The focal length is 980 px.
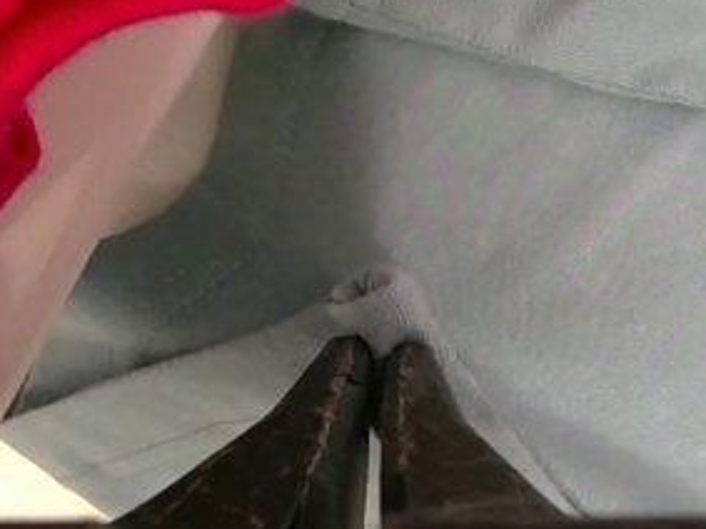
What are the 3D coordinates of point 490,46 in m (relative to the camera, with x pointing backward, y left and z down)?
(-0.174, -0.025, -0.039)

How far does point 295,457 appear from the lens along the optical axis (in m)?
0.097

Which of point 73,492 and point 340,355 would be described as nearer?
point 340,355

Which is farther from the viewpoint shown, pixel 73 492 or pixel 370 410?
pixel 73 492

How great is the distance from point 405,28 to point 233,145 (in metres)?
0.040

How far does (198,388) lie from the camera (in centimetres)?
19.6

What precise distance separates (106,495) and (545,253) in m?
0.103

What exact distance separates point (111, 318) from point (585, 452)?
99 millimetres

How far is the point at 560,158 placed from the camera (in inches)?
7.14

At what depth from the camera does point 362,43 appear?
0.589 feet

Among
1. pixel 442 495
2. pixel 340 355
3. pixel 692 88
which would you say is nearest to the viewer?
pixel 442 495

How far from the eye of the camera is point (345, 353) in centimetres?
13.6

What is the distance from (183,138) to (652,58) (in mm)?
86

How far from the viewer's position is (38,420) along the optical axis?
20.3 cm

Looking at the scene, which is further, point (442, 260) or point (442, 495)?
point (442, 260)

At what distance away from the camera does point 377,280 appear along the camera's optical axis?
0.187 metres

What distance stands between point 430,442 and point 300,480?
16 millimetres

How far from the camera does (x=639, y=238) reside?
0.184m

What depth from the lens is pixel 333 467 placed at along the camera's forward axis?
0.333 feet

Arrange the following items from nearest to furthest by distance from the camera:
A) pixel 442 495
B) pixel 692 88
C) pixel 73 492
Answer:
1. pixel 442 495
2. pixel 692 88
3. pixel 73 492

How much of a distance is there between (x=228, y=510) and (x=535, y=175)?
0.114 metres

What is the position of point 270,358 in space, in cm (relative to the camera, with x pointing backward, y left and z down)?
(-19.3, 1.6, 1.8)

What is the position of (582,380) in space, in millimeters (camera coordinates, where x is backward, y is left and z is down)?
(-193, -46, 23)
